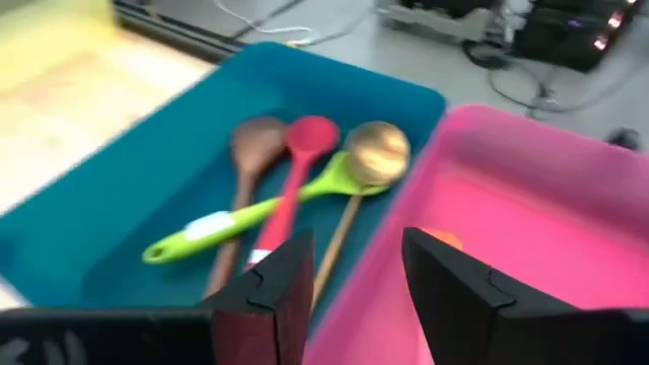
Operator: am i right that the spot at pixel (230,23) is further from camera than the spot at pixel (39,42)
Write 1 for yes and 0 for no.
Robot: 1
Operator: Tell me the distance between the camera and the spot at pixel (554,41). Give it in metres. Roughly is fine.
Robot: about 1.9 m
Operator: Compute the norm of the vector from the spot at pixel (331,178) to the spot at pixel (331,42). Give it in metres. Roughly is fine.
Robot: about 2.1 m
Operator: please estimate depth for the spot at pixel (331,42)
Give it in metres. Roughly is fine.
Robot: about 2.2 m
Operator: distance from camera to the spot at pixel (423,38) in metres? Roughly is fine.
Robot: about 2.1 m
